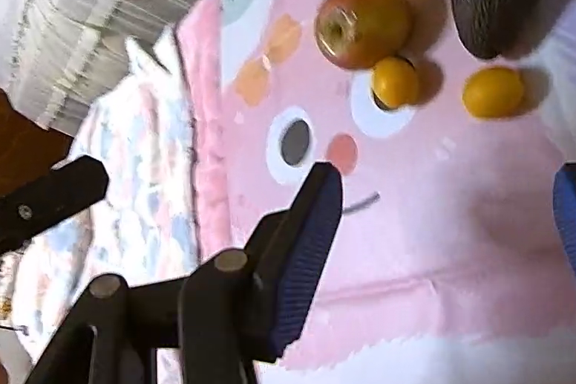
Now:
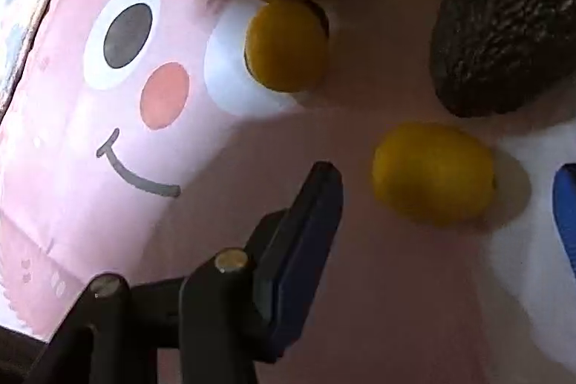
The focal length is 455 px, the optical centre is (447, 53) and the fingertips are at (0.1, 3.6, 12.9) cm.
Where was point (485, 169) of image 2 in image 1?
[511, 75]
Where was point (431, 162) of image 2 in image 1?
[489, 91]
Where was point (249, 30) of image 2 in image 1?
[371, 88]
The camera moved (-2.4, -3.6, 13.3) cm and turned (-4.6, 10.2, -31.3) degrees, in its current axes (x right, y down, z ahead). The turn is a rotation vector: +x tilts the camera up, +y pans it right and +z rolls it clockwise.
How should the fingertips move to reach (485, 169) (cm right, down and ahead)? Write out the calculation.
In image 1: (511, 75)
Lens distortion: small
Without the rotation = (511, 75) rotated by (4.6, -10.2, 31.3) degrees = (423, 48)
Disparity in y = 48 − 169 = -121 px
Pixels from centre = 48 − 53 = -5 px
Depth = (focal length × move down − pixels from centre × move ahead) ÷ disparity = (455 × (-3.6) − (-5) × 13.3) ÷ (-121) = (-1638 − (-66.5)) ÷ (-121) = -1571.5 ÷ (-121) = 13.0 cm
Right of the camera = (x − centre x) × depth ÷ focal length = (485 − 447) × 13.0 ÷ 455 = 1.1 cm
Down from the camera = (y − centre y) × depth ÷ focal length = (169 − 53) × 13.0 ÷ 455 = 3.3 cm
From the fingertips = (right, down, depth) − fingertips = (1.1, 3.3, 13.0) − (0.1, 3.6, 12.9) = (1.0, -0.3, 0.1) cm
Is that point where the fingertips would close? yes
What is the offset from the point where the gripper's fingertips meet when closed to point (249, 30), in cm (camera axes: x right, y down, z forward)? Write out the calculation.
In image 1: (371, 88)
Lens distortion: large, but it has little effect on this depth
Without the rotation = (371, 88) rotated by (4.6, -10.2, 31.3) degrees = (291, -15)
Disparity in y = -15 − 30 = -45 px
Pixels from centre = -15 − 53 = -68 px
Depth = (focal length × move down − pixels from centre × move ahead) ÷ disparity = (455 × (-3.6) − (-68) × 13.3) ÷ (-45) = (-1638 − (-904.4)) ÷ (-45) = -733.6 ÷ (-45) = 16.3 cm
Right of the camera ≈ -7.6 cm
Down from the camera ≈ -0.9 cm
From the fingertips = (right, down, depth) − fingertips = (-7.6, -0.9, 16.3) − (0.1, 3.6, 12.9) = (-7.7, -4.5, 3.4) cm
Is that point where the fingertips would close? no
